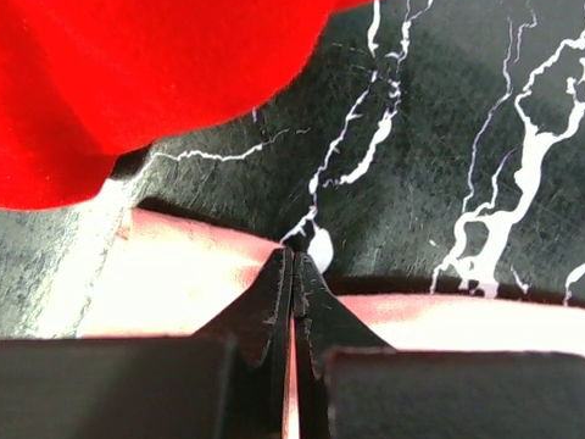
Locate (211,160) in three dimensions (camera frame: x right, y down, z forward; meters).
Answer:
(-0.025, -0.018, 0.146)

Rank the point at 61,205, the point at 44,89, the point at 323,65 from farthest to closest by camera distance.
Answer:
the point at 323,65
the point at 61,205
the point at 44,89

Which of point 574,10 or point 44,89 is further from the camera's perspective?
point 574,10

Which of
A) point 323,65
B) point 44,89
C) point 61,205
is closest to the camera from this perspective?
point 44,89

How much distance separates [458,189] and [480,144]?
1.6 centimetres

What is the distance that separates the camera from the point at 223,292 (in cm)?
15.2

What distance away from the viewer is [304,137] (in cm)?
14.6

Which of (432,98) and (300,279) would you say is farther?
(432,98)

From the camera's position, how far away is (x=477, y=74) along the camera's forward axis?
146mm

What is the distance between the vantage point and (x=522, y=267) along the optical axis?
0.16 metres

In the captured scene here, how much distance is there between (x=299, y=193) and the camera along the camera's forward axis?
150mm

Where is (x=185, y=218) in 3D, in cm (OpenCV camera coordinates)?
(-3.3, 0.0, 14.9)

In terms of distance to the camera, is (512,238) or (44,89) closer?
(44,89)

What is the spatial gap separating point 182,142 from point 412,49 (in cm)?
7.6

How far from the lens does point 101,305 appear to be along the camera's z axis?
15.2 cm

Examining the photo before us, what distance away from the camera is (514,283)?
16.2cm

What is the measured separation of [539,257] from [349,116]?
0.270 ft

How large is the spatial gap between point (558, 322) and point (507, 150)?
0.201 feet

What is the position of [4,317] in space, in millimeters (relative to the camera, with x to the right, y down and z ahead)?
(-91, 31, 152)

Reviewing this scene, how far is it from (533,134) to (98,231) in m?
0.14

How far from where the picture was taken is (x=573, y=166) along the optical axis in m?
0.15

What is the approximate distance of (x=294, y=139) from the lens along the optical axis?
0.15 m

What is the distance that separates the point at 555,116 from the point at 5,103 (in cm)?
15.2
